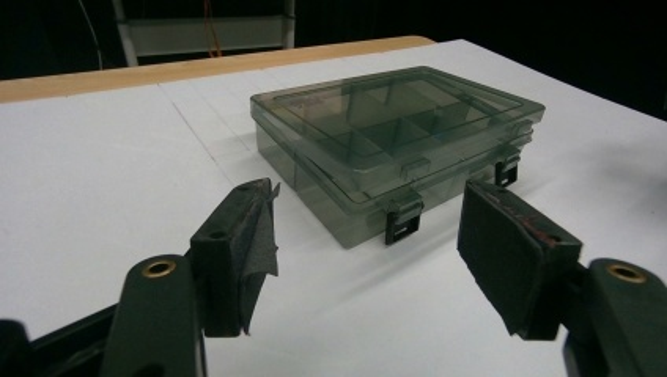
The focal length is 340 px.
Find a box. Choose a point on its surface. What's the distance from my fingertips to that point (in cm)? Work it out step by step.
Where the fingertips would meet: pixel (363, 211), depth ≈ 11.4 cm
Box: pixel (343, 161), depth ≈ 18.9 cm
Forward = object depth - fingertip depth = 18.9 - 11.4 = 7.5 cm
Right of the fingertips ≈ -0.4 cm
Down from the fingertips ≈ -2.3 cm
Straight-line distance = √(forward² + right² + down²) = √(7.5² + (-0.4)² + (-2.3)²) = 7.9 cm
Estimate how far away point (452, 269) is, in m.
0.213
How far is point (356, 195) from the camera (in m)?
0.190
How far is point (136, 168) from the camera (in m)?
0.250
